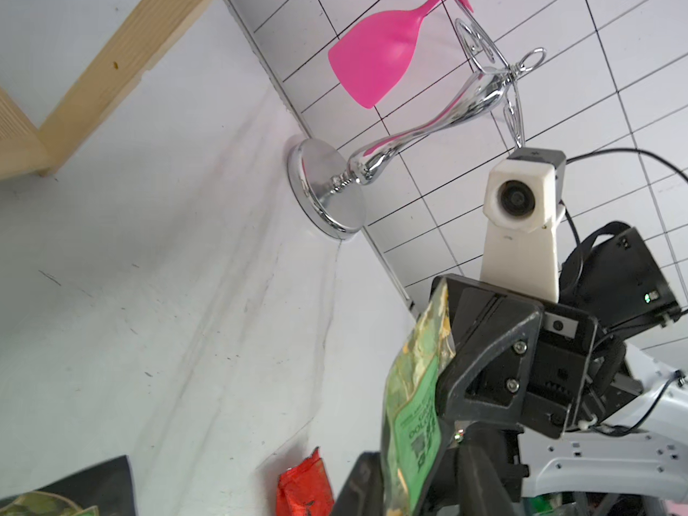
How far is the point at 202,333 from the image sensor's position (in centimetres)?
34.6

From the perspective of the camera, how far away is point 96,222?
316 millimetres

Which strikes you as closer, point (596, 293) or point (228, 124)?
point (596, 293)

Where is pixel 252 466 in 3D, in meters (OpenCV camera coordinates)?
(-0.075, 0.168, 0.334)

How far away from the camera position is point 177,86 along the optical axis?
1.406ft

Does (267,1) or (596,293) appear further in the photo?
(267,1)

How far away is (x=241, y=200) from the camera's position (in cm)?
44.1

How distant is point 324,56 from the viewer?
2.014 feet

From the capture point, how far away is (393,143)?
50.5cm

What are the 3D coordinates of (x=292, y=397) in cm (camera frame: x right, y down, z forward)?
(-4.9, 13.5, 39.1)

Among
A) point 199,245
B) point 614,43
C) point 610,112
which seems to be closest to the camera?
point 199,245

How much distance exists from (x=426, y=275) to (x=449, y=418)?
22.97 inches

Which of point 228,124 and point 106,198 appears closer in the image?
point 106,198

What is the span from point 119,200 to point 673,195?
0.699 m

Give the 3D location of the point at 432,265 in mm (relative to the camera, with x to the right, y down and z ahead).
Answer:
(179, 13, 699)

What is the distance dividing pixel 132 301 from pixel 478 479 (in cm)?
30.3

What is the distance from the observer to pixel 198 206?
15.45 inches

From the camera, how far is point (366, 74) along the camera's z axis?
0.467 metres

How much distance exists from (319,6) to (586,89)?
0.423 metres

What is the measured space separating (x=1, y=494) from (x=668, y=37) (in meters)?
0.743

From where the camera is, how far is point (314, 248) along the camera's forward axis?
51.2 cm

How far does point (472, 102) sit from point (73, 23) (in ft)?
1.299

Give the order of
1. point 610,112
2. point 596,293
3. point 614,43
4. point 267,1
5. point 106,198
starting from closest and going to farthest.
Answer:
point 596,293
point 106,198
point 614,43
point 610,112
point 267,1
